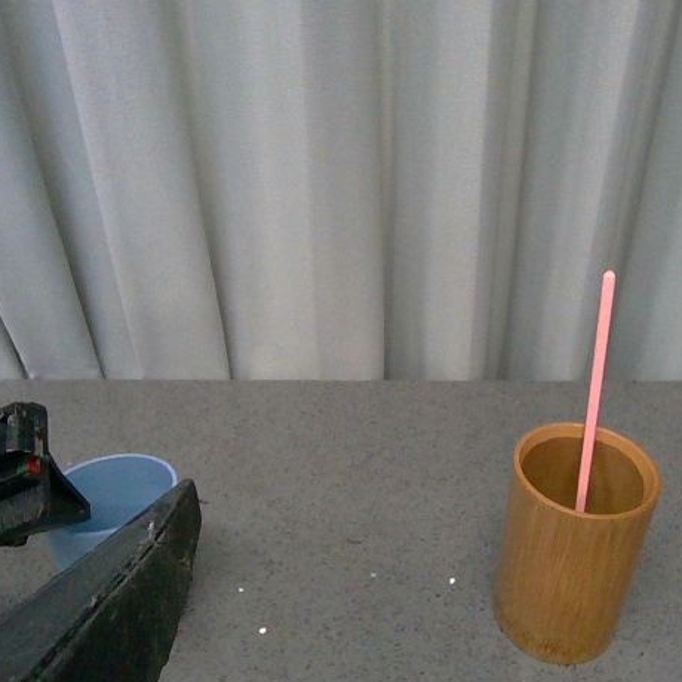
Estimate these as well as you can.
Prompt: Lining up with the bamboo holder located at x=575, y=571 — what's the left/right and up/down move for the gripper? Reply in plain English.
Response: The lateral and vertical move bringing the gripper in line with the bamboo holder is 98 millimetres right and 192 millimetres down.

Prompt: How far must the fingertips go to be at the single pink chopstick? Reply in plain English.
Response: The separation between the fingertips and the single pink chopstick measures 282 millimetres.

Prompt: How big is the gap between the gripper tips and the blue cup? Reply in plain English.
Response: The blue cup is located 334 millimetres from the end effector's fingertips.

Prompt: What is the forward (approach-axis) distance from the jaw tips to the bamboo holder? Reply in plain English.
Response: The fingertips would draw level with the bamboo holder after a forward move of 147 millimetres.

